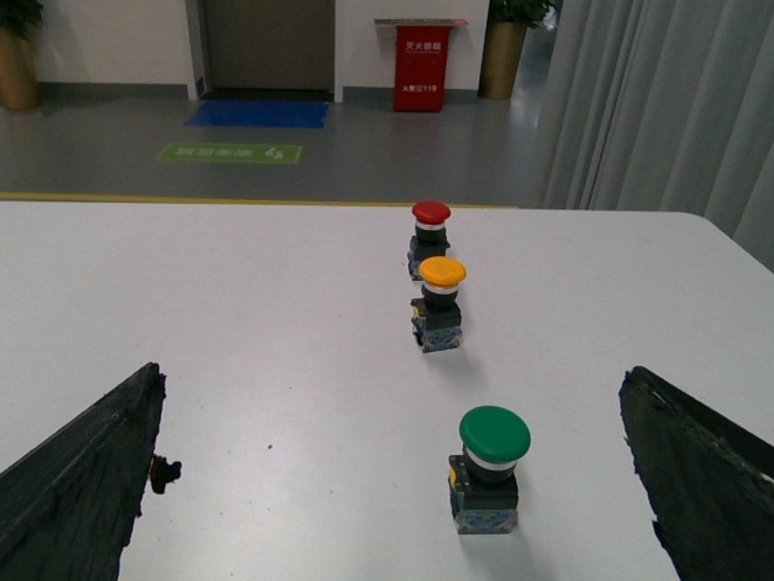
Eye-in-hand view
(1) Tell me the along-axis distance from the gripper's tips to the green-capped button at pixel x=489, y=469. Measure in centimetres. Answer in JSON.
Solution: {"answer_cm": 11.8}
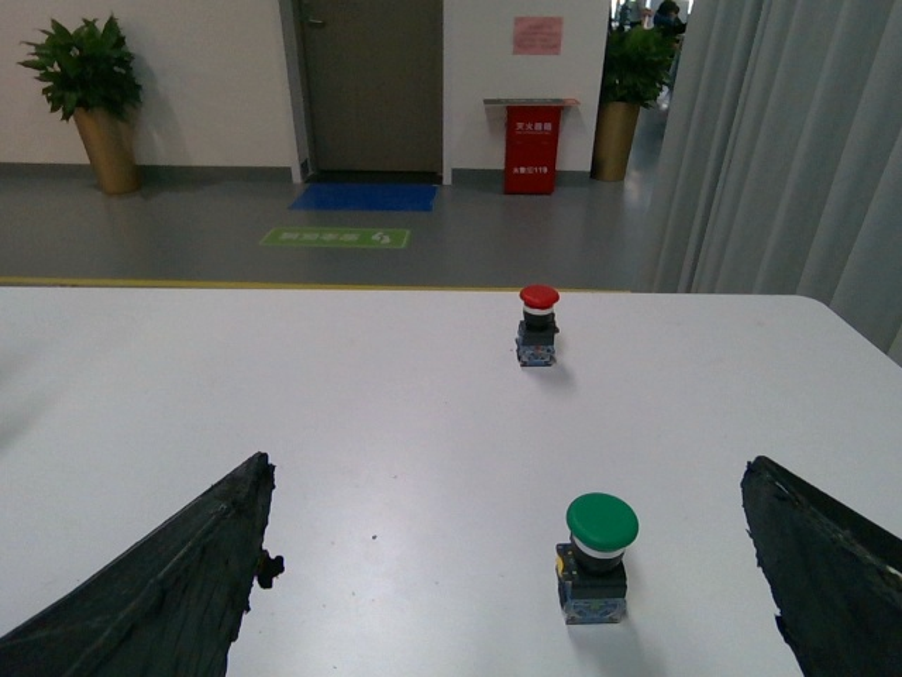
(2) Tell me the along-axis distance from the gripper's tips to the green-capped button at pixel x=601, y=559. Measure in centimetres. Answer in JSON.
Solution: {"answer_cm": 12.0}
